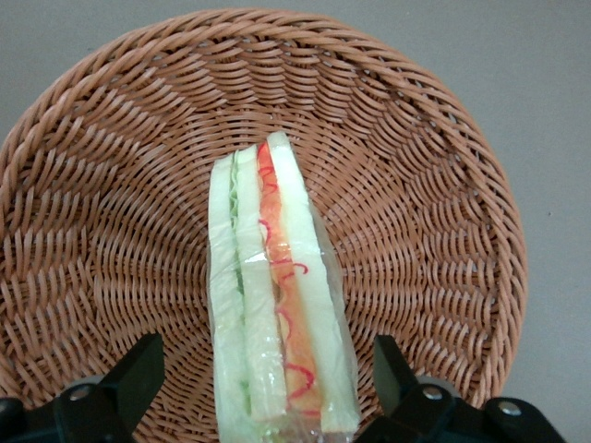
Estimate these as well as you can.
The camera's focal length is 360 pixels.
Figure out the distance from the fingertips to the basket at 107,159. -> 144 millimeters.
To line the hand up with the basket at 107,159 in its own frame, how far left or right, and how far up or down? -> 100 millimeters to the left, 83 millimeters up.
